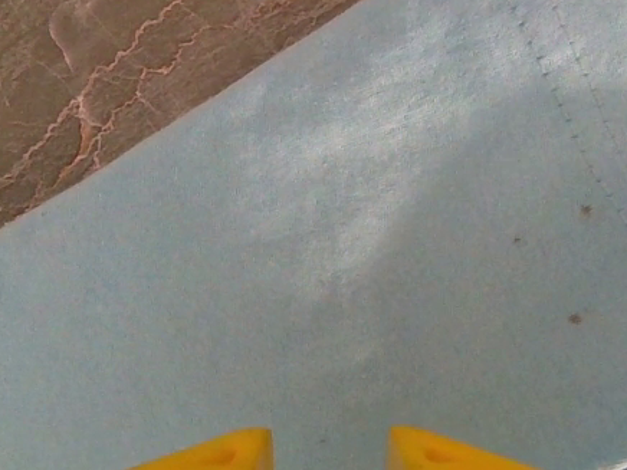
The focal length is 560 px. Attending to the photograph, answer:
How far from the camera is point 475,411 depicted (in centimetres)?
12.1

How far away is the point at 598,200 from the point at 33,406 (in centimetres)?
14.0

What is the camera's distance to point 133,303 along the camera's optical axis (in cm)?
13.3

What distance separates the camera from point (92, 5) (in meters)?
0.13

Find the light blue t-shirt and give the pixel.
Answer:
[337,262]

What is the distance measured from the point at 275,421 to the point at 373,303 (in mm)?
35

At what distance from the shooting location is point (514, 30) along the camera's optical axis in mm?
119

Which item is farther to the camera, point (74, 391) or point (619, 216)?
point (74, 391)

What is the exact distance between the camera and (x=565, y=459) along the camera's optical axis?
0.377ft

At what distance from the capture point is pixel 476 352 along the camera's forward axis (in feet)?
0.40

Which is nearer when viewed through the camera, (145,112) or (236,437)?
(236,437)

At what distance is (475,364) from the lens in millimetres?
121

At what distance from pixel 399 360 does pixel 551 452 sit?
3.7cm

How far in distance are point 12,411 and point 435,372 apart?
103mm

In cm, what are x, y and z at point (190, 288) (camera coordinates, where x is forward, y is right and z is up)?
(13.1, -2.8, -1.2)

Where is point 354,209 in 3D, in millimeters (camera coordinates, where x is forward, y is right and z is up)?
(125, 9, 6)

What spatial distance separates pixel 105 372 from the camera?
0.14 metres
